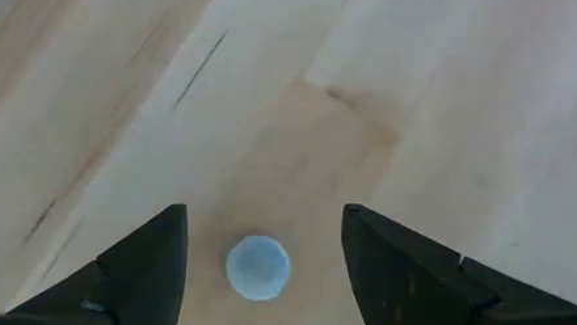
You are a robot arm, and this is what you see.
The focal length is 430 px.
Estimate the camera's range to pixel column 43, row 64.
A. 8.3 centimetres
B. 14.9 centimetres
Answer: B
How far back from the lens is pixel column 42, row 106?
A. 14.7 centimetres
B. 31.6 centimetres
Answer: A
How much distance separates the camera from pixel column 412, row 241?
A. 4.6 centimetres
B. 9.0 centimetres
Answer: B
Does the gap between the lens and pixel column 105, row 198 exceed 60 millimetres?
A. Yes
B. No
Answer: A
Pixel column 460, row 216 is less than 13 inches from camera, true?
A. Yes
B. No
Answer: A
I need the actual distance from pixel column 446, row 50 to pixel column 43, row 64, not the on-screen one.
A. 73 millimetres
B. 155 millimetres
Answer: B
